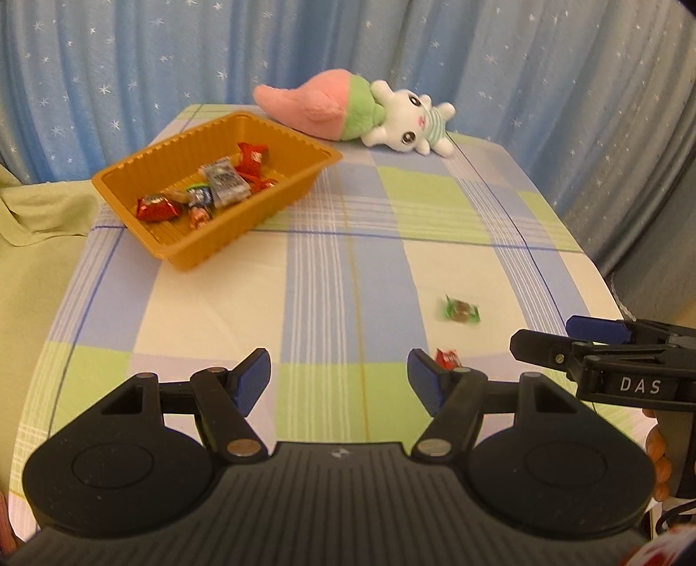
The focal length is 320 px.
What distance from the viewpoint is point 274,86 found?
683 mm

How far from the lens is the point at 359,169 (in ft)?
1.680

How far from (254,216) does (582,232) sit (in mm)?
1354

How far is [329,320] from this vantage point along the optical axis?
1.058ft

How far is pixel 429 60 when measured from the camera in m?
0.661

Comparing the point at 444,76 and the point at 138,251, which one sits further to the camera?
the point at 444,76

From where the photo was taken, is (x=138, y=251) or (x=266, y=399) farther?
(x=138, y=251)

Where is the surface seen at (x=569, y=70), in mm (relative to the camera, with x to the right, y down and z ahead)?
(666, -598, 622)

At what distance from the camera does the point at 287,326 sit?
1.017ft

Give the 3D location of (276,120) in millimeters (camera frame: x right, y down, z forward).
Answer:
(-132, -315, 600)

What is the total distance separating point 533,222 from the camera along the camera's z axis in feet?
1.660

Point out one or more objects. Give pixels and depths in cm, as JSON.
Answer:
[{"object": "orange ridged tray", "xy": [198, 257], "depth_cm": 32.0}]

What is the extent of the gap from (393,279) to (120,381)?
1.013 ft

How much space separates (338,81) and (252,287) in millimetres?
387

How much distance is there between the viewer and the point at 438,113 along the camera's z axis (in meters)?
0.569

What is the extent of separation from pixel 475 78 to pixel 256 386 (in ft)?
2.762

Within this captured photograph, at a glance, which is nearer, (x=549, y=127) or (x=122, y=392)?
(x=122, y=392)

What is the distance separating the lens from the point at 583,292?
411mm
